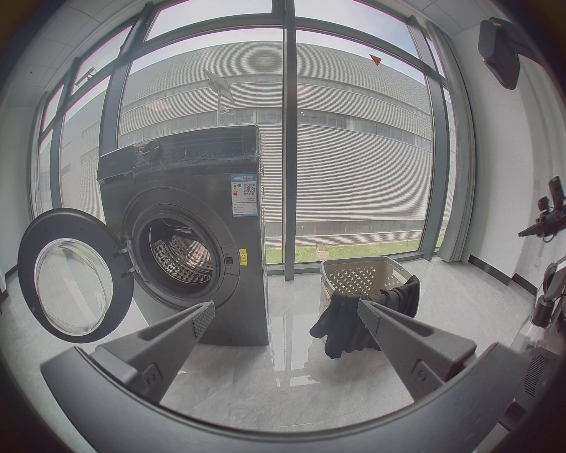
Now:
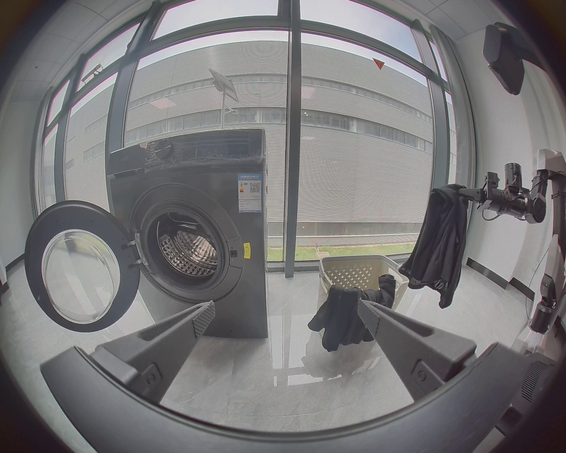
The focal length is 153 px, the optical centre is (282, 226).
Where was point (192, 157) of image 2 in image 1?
[182, 159]
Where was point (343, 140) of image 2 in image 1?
[340, 139]
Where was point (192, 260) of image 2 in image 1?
[188, 265]
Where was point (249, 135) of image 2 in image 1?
[242, 133]
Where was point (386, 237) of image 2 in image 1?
[387, 237]
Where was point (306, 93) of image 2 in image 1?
[302, 92]
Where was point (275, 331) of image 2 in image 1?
[276, 337]
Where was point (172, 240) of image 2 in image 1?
[167, 245]
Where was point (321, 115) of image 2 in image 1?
[318, 114]
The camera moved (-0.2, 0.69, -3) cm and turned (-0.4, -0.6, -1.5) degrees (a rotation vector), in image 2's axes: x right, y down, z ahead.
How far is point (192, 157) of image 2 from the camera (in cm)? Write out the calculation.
Match in image 1: (182, 159)
Lens distortion: too large to triangulate
Estimated depth ≈ 36.5 cm
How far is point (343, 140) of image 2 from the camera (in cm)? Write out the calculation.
Match in image 1: (340, 139)
Lens distortion: too large to triangulate
Estimated depth ≈ 97.2 cm
